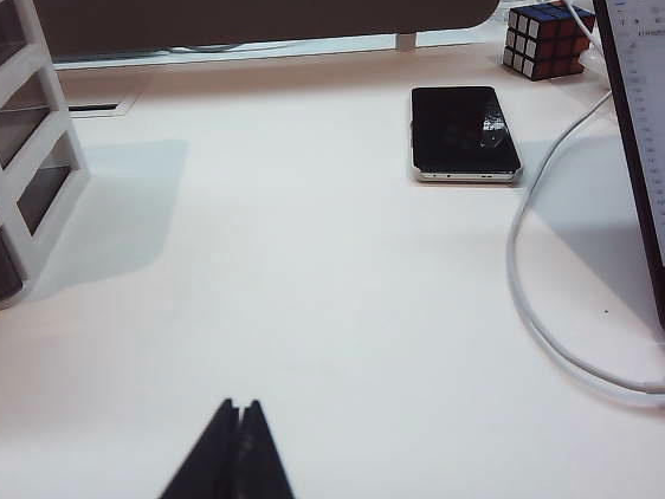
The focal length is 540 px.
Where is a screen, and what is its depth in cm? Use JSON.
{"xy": [630, 85], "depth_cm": 27.9}
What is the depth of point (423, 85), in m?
0.55
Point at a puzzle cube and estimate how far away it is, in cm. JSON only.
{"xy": [548, 38], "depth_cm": 50.9}
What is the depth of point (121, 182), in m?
0.43
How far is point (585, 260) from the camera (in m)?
0.31
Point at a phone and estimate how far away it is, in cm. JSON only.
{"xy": [462, 133], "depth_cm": 43.4}
